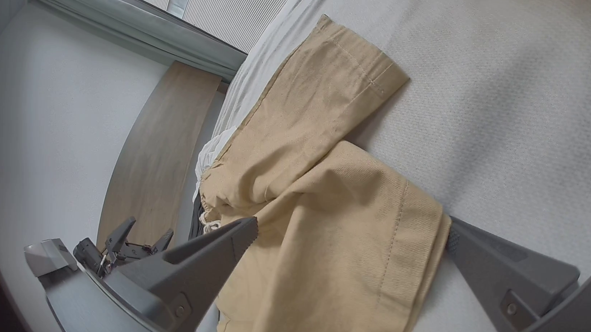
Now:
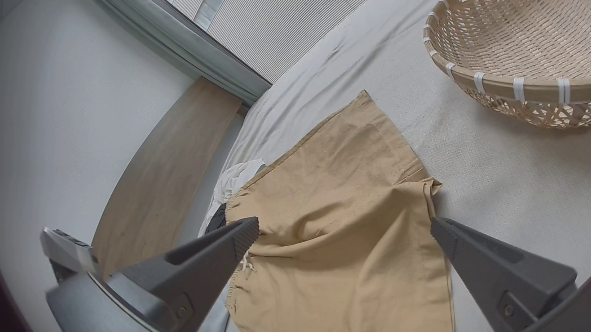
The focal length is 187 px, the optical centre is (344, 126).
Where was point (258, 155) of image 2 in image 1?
[233, 123]
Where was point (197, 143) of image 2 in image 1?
[180, 129]
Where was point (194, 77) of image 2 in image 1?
[167, 64]
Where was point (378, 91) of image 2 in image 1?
[340, 11]
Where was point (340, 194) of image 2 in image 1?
[291, 134]
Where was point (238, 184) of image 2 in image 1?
[213, 157]
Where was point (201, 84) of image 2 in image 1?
[176, 68]
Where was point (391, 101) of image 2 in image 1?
[352, 12]
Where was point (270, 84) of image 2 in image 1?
[246, 54]
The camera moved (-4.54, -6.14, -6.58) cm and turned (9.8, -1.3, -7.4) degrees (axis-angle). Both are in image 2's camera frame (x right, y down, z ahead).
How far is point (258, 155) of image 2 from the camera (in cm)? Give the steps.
Match in image 1: (233, 123)
Lens distortion: too large to triangulate
Depth ≈ 62.6 cm
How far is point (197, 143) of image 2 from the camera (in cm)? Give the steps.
Match in image 1: (180, 129)
Lens distortion: too large to triangulate
Depth ≈ 94.8 cm
